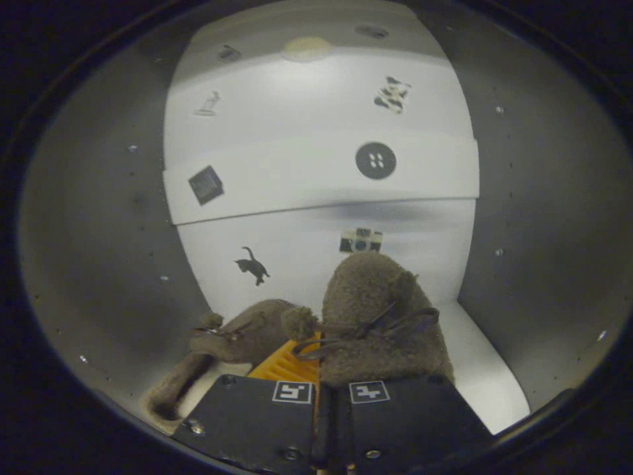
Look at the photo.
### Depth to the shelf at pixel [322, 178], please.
Roughly 194mm

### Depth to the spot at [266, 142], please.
Roughly 184mm

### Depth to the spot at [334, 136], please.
Roughly 180mm

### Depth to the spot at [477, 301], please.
Roughly 193mm

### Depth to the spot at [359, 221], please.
Roughly 207mm

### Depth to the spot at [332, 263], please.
Roughly 223mm

